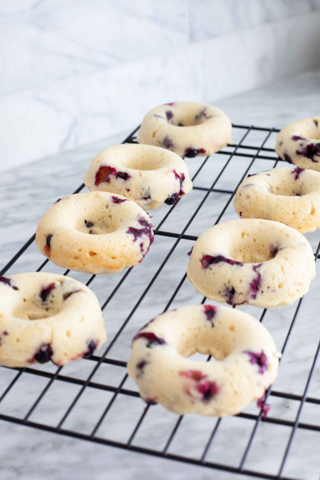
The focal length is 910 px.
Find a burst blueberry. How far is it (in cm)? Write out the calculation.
Position in the image: (217, 260)
Edge pixels: (201, 260), (242, 263)
Apparent size = √((242 − 201)² + (263 − 260)²) = 41 px
Actual size ≈ 2.5 cm
Depth = focal length × actual size / apparent size = 910 × 2.5 / 41 = 55.5 cm
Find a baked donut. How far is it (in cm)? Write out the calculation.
Position in the image: (209, 377)
Edge pixels: (128, 362), (278, 359)
Apparent size = √((278 − 128)² + (362 − 359)²) = 150 px
Actual size ≈ 7.9 cm
Depth = focal length × actual size / apparent size = 910 × 7.9 / 150 = 47.9 cm
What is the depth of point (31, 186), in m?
0.777
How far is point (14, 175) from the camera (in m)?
0.793
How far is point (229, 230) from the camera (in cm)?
57.7
